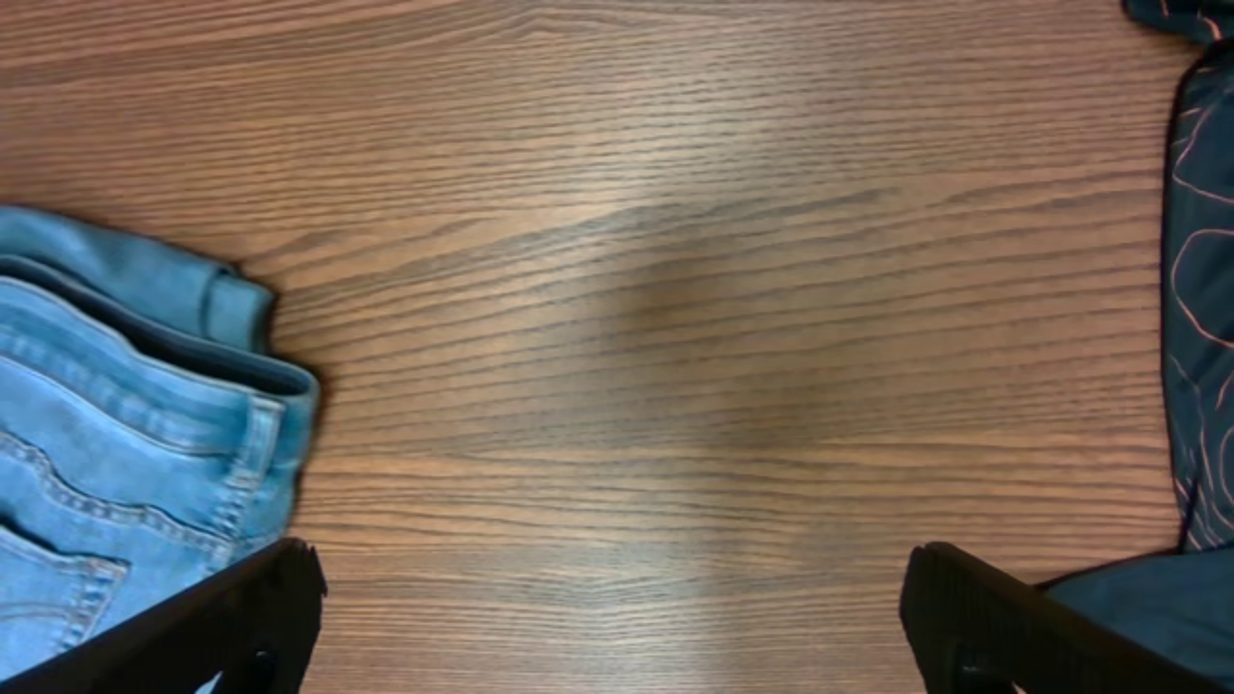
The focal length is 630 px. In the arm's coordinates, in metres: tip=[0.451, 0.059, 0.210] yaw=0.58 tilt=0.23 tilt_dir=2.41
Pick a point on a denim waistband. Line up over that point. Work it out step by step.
Denim waistband: at (112, 357)
Spot straight below the gripper: (641, 327)
Offset right in the picture: about -0.262 m
Offset up in the picture: about -0.016 m
Picture right, in the arm's axes = (cos(yaw), sin(yaw)) = (cos(0.58), sin(0.58)) = (0.836, 0.548)
Picture up, in the arm's axes = (-sin(yaw), cos(yaw)) = (-0.548, 0.836)
Move = offset right * picture right + offset up * picture up = -0.262 * (0.836, 0.548) + (-0.016) * (-0.548, 0.836) = (-0.210, -0.157) m
Goal = tip + move = (0.451, 0.059) + (-0.210, -0.157) = (0.241, -0.098) m
Distance to move = sqrt((-0.210)^2 + (-0.157)^2) = 0.262 m
Lined up already (within 0.02 m)? 0.262 >= 0.02, so no
